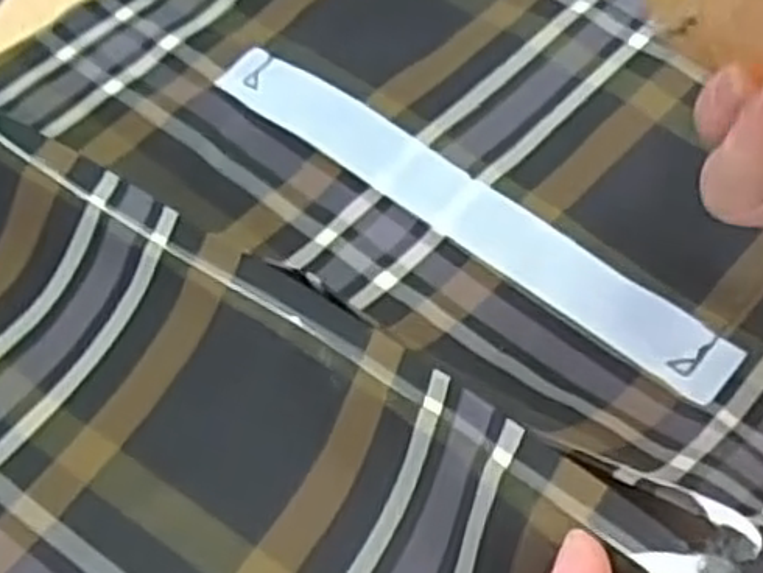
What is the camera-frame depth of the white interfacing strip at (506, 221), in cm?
35.4
